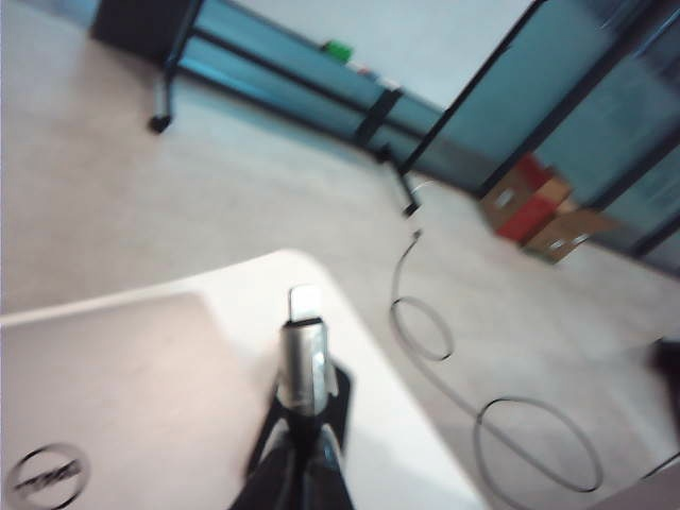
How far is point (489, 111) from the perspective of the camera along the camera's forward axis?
9.038ft

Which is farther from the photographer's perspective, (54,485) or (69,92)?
(69,92)

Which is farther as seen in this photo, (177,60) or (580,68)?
(580,68)

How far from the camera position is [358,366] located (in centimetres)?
54.1

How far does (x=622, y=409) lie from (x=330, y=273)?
164.9cm

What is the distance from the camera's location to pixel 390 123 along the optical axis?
7.881ft

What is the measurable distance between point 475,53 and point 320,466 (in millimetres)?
2254

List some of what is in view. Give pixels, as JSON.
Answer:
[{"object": "grey cord", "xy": [531, 447]}]

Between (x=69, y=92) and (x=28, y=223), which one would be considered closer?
(x=28, y=223)

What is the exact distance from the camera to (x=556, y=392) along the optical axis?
212.2cm

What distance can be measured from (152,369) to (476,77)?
6.917 ft

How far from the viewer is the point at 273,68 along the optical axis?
6.574 feet

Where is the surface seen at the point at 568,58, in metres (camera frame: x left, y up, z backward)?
(-1.177, 1.058, -2.596)

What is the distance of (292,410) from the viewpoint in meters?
0.097

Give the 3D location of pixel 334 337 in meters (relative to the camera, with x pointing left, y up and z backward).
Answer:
(0.017, -0.092, -0.548)

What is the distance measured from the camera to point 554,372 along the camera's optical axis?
2.226 m

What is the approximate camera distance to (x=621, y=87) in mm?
2787

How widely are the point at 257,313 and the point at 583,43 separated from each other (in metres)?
2.701
